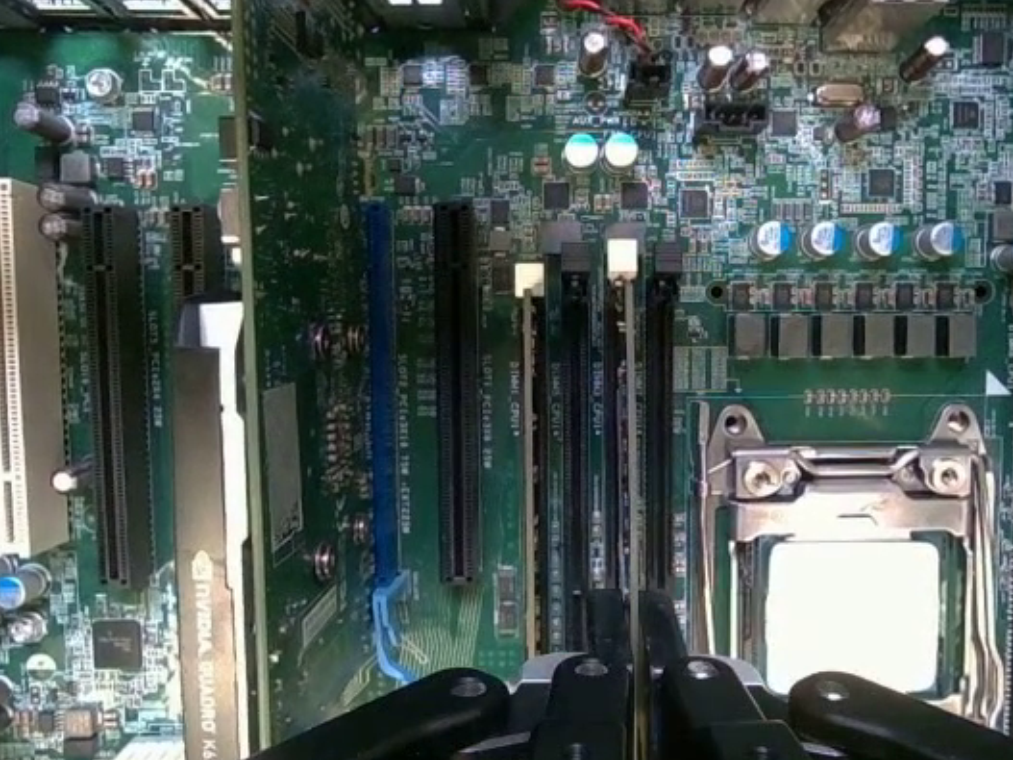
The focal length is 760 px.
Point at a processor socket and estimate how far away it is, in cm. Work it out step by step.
Location: (862, 541)
Edges: (733, 566), (995, 564)
Size in pixels = sqrt((995 - 733)^2 + (566 - 564)^2) = 262 px
True size: about 6.6 cm
Depth = focal length * true size / size in pixels = 760 * 6.6 / 262 = 19.1 cm
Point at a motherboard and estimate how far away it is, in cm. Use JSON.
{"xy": [395, 326], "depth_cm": 18.5}
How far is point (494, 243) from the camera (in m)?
0.184
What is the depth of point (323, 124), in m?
0.145
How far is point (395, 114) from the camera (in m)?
0.182
